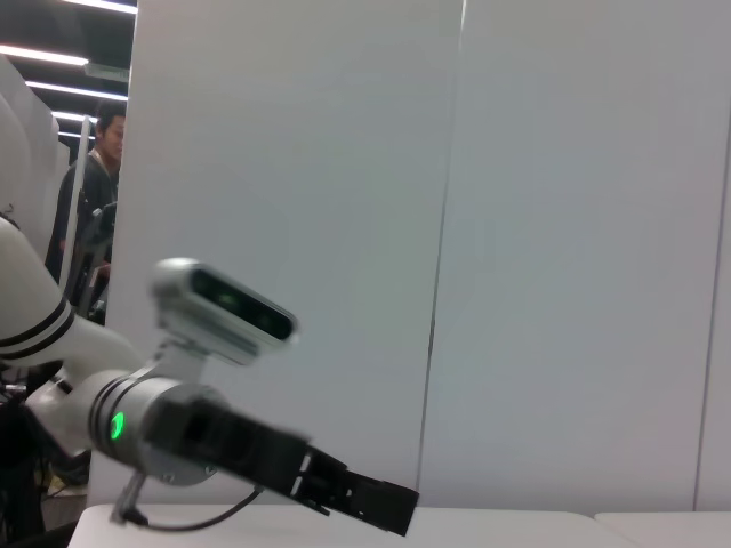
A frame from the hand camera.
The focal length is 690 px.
Along the viewing direction, how far away is the white wall panel near (570, 227) in cm? Say it as you would aloud. Ninety-six centimetres
Depth estimate for the point at (181, 97), please. I need it in cm. Say it as you would aloud. Eighty-four centimetres
Measure the straight-line distance from the white wall panel near (570, 227) to the point at (323, 433). I need it in cm. Say it as you would aloud. Forty-three centimetres
Report the point-to-point distance between the point at (634, 347) and the point at (577, 437). I need it in cm. Say it as you would aloud. Fifteen centimetres
Please estimate how far the point at (337, 241) lies from the point at (40, 63). I need it in cm. Say it as you would aloud. Three hundred fifty centimetres
which of the point at (337, 241) and the point at (40, 63) does the camera see from farther away The point at (40, 63)
What's the z-distance of the point at (323, 433) from the camera in cm? Say it as you would aloud. Eighty-nine centimetres
If I'm looking through this camera, how far away is the point at (152, 322) in cm? Say it as you would aloud. Eighty-four centimetres
